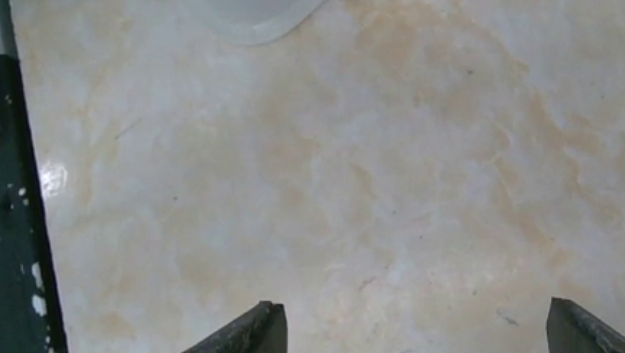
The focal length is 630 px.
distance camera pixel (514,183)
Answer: about 28.7 centimeters
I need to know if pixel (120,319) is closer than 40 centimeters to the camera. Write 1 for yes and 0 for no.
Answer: 1
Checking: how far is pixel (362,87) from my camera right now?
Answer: about 32.3 centimeters
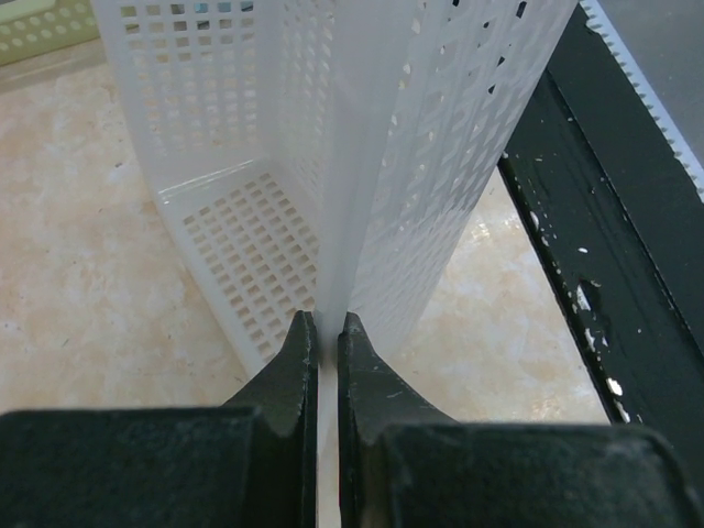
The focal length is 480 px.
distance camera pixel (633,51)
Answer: about 39.4 centimeters
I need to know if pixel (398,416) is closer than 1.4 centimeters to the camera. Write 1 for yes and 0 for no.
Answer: 0
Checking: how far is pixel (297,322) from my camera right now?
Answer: about 13.1 centimeters
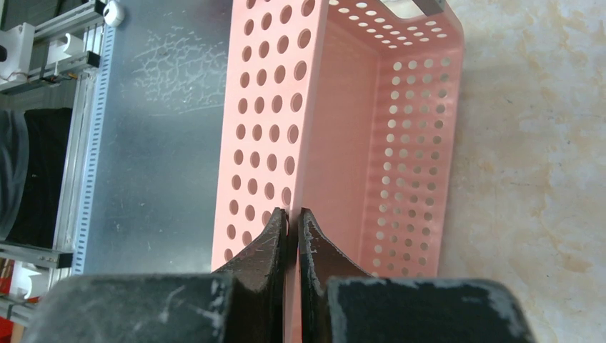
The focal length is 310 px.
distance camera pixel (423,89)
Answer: about 26.0 centimeters
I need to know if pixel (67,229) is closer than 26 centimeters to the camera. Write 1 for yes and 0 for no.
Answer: 0
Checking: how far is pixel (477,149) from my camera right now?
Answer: about 32.4 centimeters
